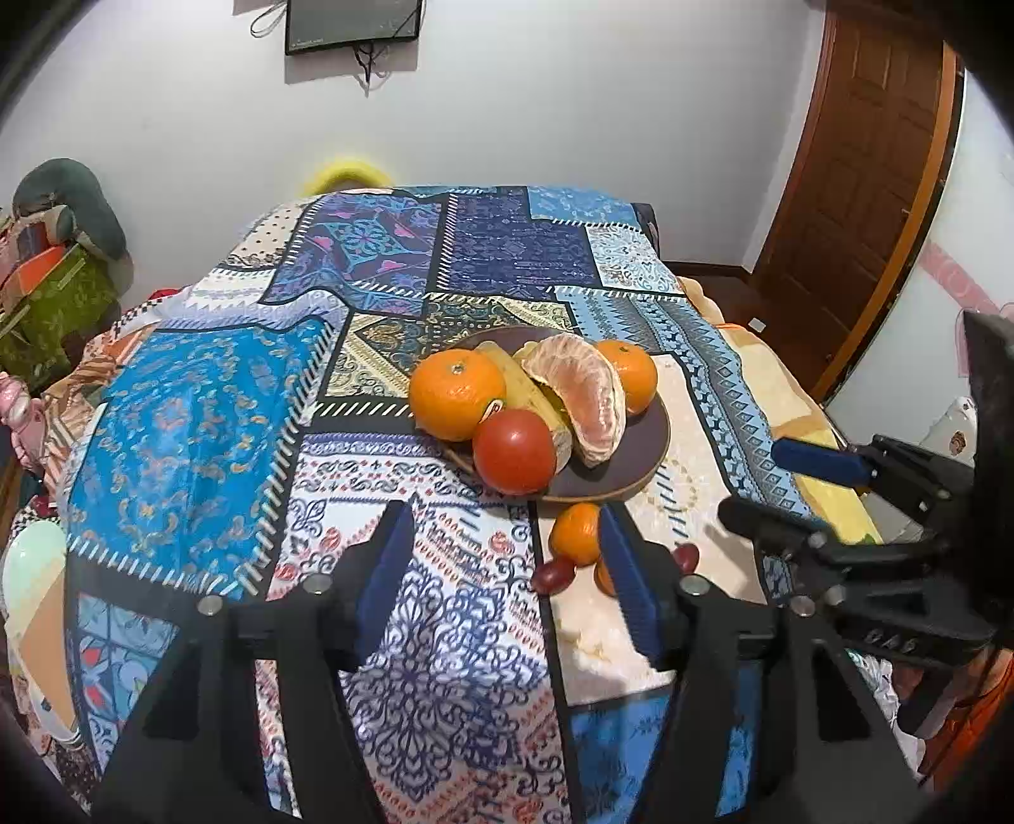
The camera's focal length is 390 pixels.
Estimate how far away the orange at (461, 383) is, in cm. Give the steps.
Physical span ≈ 6.2 cm
Opposite edges: (419, 425), (488, 357)
Apparent span = √((488 - 419)² + (425 - 357)²) = 97 px
Depth = focal length × physical span / apparent span = 390 × 6.2 / 97 = 24.9 cm
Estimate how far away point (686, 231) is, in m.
1.640
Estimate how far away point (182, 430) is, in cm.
21.6
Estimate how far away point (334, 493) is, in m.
0.237
